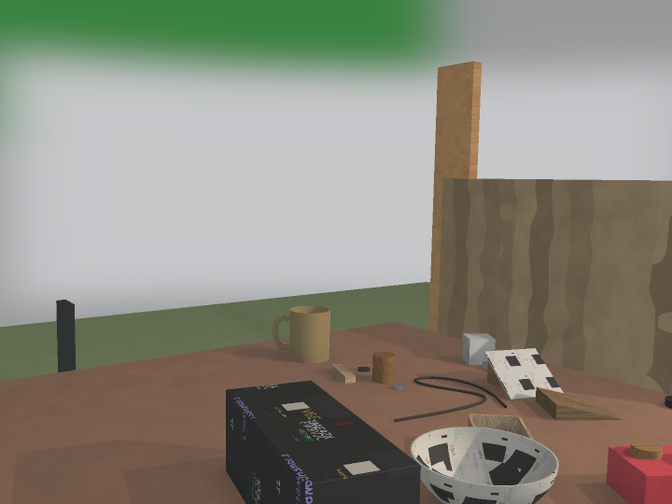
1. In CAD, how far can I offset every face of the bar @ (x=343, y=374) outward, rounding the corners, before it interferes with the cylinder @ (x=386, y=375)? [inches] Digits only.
1.3
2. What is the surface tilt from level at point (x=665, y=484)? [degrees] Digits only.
90
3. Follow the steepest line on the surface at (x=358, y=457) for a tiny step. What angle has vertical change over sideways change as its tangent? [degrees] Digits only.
0
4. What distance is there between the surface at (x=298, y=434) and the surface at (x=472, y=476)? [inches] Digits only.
9.2
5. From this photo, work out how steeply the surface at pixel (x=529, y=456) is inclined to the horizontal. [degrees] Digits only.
64
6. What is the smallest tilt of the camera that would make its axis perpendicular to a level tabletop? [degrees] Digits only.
84
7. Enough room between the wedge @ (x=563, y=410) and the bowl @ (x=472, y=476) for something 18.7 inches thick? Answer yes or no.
No.
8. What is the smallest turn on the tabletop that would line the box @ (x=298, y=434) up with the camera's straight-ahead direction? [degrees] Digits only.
23
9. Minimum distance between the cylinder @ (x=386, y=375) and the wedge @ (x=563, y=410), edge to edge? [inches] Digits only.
9.2
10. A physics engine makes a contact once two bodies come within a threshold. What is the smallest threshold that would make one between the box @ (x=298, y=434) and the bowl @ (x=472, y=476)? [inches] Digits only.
1.9
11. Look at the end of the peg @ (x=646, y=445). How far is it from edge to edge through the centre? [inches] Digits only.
1.3
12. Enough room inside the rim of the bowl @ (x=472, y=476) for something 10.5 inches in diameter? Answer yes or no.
No.
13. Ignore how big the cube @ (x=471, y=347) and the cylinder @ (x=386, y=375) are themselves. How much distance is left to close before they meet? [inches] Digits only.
7.2
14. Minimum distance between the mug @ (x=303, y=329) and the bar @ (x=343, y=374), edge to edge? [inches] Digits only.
2.3
